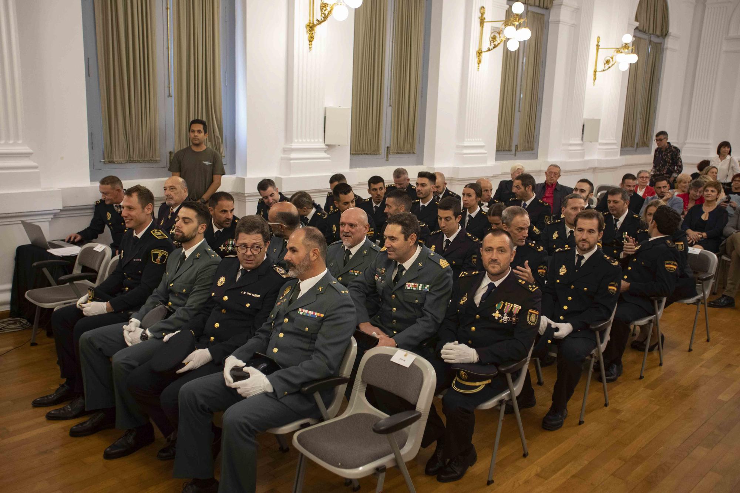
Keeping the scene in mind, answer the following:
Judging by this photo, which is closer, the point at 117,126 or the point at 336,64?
the point at 117,126

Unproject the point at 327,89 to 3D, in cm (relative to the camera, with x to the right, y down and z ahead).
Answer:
(-50, -186, 700)

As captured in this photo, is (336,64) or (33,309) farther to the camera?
(336,64)

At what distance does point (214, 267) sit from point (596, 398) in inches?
108

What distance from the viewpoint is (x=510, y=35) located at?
25.8 feet

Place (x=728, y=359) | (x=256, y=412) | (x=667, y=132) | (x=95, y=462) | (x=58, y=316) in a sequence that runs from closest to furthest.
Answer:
(x=256, y=412)
(x=95, y=462)
(x=58, y=316)
(x=728, y=359)
(x=667, y=132)

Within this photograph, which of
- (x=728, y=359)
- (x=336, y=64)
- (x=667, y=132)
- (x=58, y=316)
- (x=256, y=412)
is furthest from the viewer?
(x=667, y=132)

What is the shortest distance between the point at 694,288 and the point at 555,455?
2.22 m

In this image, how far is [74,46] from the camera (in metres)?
5.19

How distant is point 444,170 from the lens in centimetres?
866

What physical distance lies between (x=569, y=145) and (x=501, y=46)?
270 centimetres

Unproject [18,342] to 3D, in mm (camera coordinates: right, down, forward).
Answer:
(-2759, 752, 4637)

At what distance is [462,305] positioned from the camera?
3.33 metres

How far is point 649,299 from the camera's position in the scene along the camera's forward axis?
4441 millimetres

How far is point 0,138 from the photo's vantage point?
191 inches

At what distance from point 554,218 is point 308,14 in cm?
343

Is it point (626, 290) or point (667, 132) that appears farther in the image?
point (667, 132)

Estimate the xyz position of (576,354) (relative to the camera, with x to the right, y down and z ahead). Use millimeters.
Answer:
(1268, 665, 3627)

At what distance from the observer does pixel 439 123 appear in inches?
333

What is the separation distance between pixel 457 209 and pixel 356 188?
3.37 metres

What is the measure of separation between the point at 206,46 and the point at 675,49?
11.3 m

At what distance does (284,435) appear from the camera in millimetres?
3447

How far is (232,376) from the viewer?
111 inches
